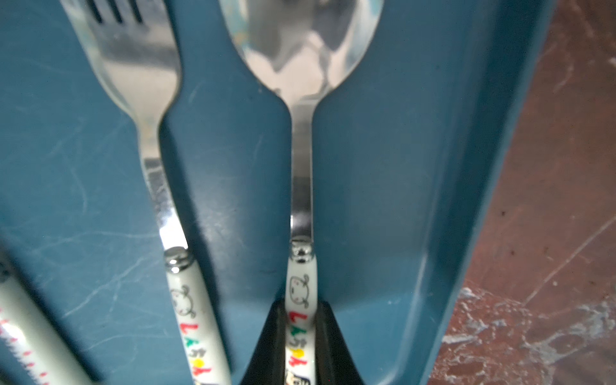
Input: Pick the nearer of the point at (x=179, y=102) and the point at (x=524, y=336).
Output: The point at (x=179, y=102).
Input: Which one's further back, the point at (x=397, y=307) or the point at (x=482, y=355)?
Output: The point at (x=482, y=355).
Input: Please compute the straight-line distance between the point at (x=286, y=194) and the point at (x=524, y=336).
Output: Approximately 0.155 m.
Input: Can you tell if the point at (x=112, y=244) is more than 0.04 m away from the camera? True or false?
Output: True.
Input: camera to the point at (x=367, y=269) distance pls
Output: Approximately 0.091 m.
Input: What's the camera's distance to the point at (x=286, y=194)?
Output: Approximately 0.076 m.
